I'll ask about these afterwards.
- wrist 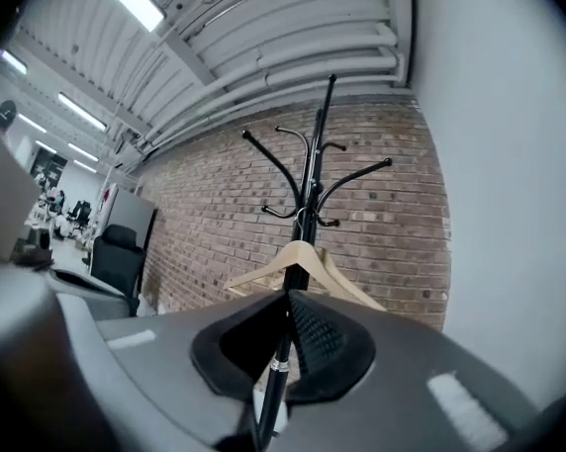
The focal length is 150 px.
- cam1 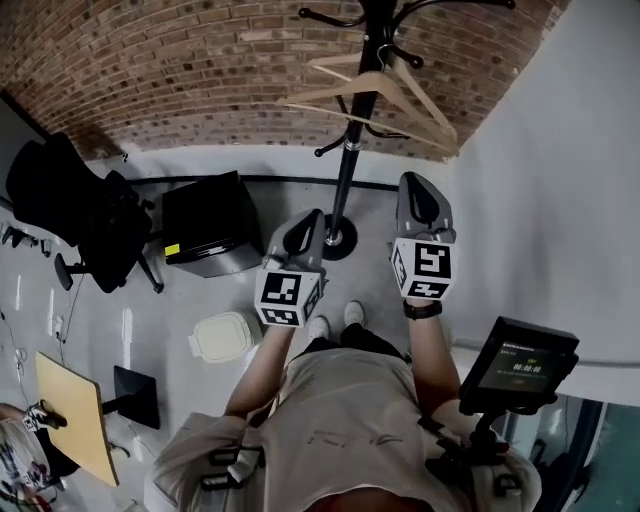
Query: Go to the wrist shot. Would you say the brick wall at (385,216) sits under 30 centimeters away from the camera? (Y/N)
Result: N
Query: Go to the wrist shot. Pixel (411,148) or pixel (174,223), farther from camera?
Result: pixel (174,223)
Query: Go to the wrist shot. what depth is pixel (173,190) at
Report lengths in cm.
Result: ~146 centimeters
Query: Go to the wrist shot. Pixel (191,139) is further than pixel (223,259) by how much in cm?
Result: ~73 centimeters
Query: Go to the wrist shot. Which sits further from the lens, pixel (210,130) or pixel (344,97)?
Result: pixel (210,130)
